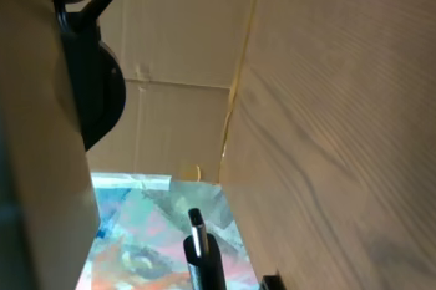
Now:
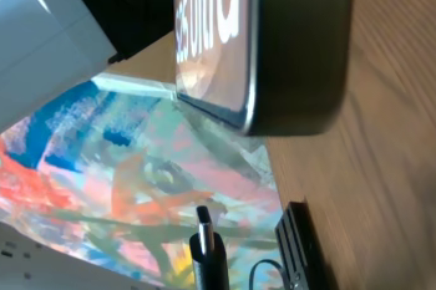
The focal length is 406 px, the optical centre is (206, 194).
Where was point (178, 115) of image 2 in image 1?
[149, 202]
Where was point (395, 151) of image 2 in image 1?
[346, 219]
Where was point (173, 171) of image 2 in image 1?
[151, 256]
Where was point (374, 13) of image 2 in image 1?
[308, 98]
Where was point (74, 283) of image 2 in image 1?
out of view
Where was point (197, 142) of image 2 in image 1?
[171, 225]
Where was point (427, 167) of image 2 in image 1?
[375, 232]
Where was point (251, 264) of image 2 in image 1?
out of view
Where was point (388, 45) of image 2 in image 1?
[323, 125]
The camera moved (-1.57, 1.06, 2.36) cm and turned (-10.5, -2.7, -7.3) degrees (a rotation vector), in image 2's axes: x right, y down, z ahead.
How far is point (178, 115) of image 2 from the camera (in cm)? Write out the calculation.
Same point in image 1: (149, 202)
Lens distortion: small
With the camera's turn undone = (149, 202) rotated by (10.5, 2.7, 7.3) degrees = (172, 121)
Shift in x = 172 - 178 = -6 px, too small to triangulate
Depth by eye ~ 87.6 cm
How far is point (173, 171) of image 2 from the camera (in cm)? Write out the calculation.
Same point in image 1: (151, 256)
Lens distortion: small
With the camera's turn undone = (151, 256) rotated by (10.5, 2.7, 7.3) degrees = (168, 175)
Shift in x = 168 - 173 = -5 px, too small to triangulate
Depth by eye ~ 98.2 cm
